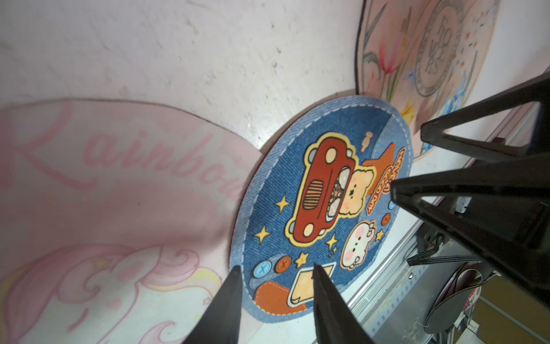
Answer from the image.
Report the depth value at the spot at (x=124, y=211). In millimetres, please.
Maybe 81 millimetres.
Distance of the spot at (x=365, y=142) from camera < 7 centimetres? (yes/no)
No.
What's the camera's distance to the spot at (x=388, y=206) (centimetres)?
The camera is 18.7 centimetres from the spot at (x=388, y=206).
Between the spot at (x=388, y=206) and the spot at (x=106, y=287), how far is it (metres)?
Close to 0.213 metres.
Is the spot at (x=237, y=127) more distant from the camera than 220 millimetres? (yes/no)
No.
